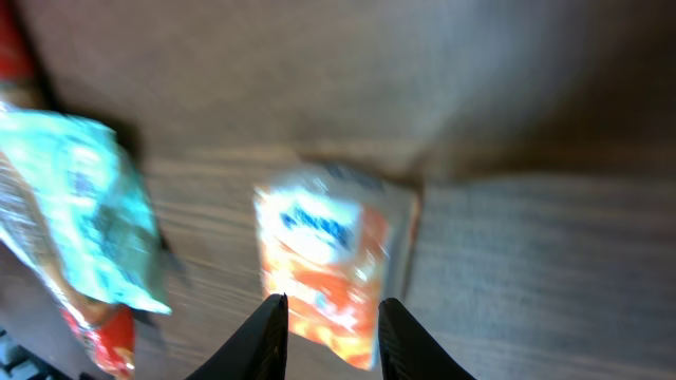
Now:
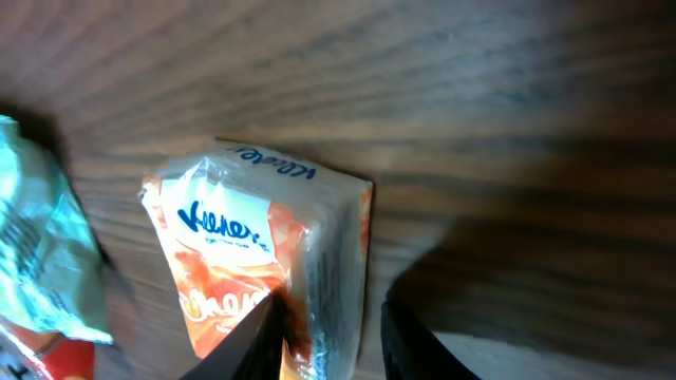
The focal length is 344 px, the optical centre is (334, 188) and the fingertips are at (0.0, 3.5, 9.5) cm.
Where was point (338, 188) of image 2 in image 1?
[397, 198]
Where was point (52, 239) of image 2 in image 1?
[125, 225]
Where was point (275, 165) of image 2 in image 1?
[358, 182]
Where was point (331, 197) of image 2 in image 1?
[399, 206]
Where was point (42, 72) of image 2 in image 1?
[138, 91]
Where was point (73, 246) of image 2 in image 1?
[139, 231]
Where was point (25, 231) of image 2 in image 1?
[110, 219]
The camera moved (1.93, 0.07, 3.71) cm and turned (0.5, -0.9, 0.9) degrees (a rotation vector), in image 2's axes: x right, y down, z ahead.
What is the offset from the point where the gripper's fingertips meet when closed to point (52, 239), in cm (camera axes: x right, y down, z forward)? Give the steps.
In image 1: (125, 225)
Lens distortion: small
Corrected for the turn = (125, 225) rotated by (-0.5, 0.9, -0.9) degrees = (133, 231)
Disparity in x = 133 − 52 = 81 px
Pixels from centre = 133 − 334 = -201 px
Depth = (focal length × move right − pixels from centre × move ahead) / disparity = (344 × 1.93 − (-201) × 3.71) / 81 = (663.92 − (-745.71)) / 81 = 1409.63 / 81 = 17.4 cm
Right of the camera ≈ -14.5 cm
Down from the camera ≈ 2.6 cm
Offset = (right, down, depth) − fingertips = (-14.5, 2.6, 17.4) − (0.0, 3.5, 9.5) = (-14.5, -0.9, 7.9) cm
Would closing now pinch that exact spot? no
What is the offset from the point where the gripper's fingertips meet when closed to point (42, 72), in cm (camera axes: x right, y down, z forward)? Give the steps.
In image 1: (138, 91)
Lens distortion: small
Corrected for the turn = (138, 91) rotated by (-0.5, 0.9, -0.9) degrees = (144, 98)
Disparity in x = 144 − 42 = 102 px
Pixels from centre = 144 − 334 = -190 px
Depth = (focal length × move right − pixels from centre × move ahead) / disparity = (344 × 1.93 − (-190) × 3.71) / 102 = (663.92 − (-704.9)) / 102 = 1368.82 / 102 = 13.4 cm
Right of the camera = (x − centre x) × depth / focal length = (42 − 334) × 13.4 / 344 = -11.4 cm
Down from the camera = (y − centre y) × depth / focal length = (72 − 188) × 13.4 / 344 = -4.5 cm
Offset = (right, down, depth) − fingertips = (-11.4, -4.5, 13.4) − (0.0, 3.5, 9.5) = (-11.4, -8.0, 3.9) cm
Would closing now pinch that exact spot? no
